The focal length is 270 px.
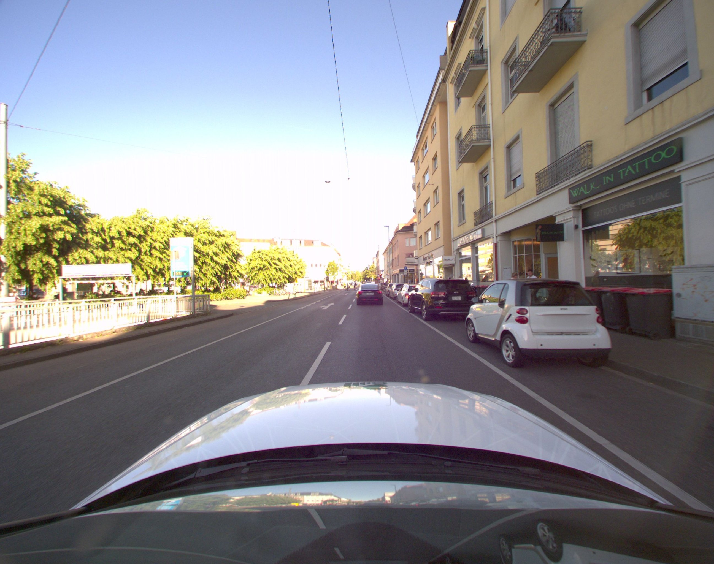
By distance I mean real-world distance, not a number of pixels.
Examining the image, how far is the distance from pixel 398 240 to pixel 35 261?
4797cm

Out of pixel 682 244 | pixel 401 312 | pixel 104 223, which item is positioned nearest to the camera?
pixel 682 244

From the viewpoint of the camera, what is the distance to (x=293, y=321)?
10.9 m

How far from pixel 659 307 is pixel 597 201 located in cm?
379

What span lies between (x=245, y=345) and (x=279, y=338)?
99cm

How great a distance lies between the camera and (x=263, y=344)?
22.5 feet

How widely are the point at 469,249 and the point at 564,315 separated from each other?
559 inches

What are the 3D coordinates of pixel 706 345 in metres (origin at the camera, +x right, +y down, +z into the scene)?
(6.48, 1.21, 5.03)

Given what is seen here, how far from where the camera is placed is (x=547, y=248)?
1237cm

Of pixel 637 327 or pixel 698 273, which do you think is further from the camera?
pixel 637 327

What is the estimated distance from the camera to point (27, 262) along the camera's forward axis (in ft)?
45.6

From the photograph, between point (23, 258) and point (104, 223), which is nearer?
point (23, 258)

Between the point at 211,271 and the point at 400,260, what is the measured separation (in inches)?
1400

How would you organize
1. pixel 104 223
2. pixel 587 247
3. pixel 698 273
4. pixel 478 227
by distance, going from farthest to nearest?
pixel 104 223, pixel 478 227, pixel 587 247, pixel 698 273

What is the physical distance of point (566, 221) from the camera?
8983mm

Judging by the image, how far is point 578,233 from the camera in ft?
28.3

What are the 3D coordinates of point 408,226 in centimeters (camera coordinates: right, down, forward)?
(927, -1062, 5348)

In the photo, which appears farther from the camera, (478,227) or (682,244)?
(478,227)

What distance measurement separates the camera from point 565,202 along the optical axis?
29.6 feet

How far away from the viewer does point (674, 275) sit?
18.2 ft

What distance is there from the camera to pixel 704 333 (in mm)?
5093

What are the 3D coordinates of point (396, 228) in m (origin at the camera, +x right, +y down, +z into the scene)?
(7.74, -11.50, 60.60)

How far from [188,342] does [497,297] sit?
26.3 feet
